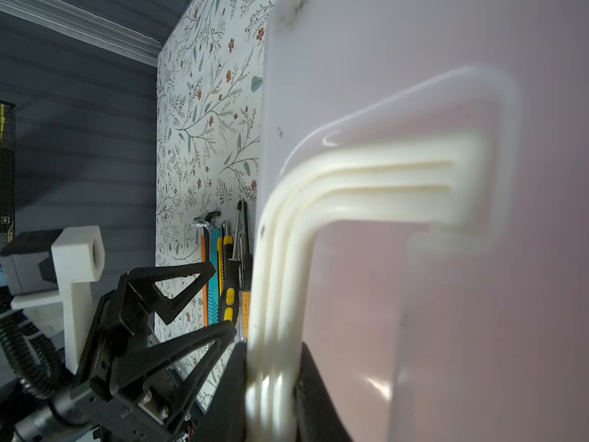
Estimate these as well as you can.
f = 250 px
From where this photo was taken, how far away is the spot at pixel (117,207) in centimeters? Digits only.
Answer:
61.9
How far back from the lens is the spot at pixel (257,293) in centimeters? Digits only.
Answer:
7.9
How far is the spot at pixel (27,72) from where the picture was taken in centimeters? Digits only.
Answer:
48.7
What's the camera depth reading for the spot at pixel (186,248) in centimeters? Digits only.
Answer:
48.8
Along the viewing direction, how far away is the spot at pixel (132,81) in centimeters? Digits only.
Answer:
62.9
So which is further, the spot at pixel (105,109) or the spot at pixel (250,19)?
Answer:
spot at pixel (105,109)
